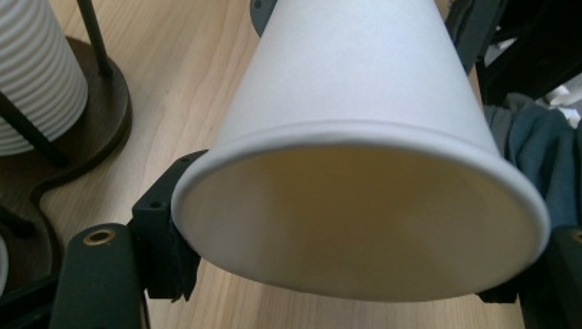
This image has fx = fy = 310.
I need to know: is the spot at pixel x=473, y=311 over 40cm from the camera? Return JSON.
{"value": false}
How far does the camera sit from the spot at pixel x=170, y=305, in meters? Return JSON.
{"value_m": 0.155}
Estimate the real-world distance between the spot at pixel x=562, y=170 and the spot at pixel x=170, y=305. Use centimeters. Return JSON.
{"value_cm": 29.4}
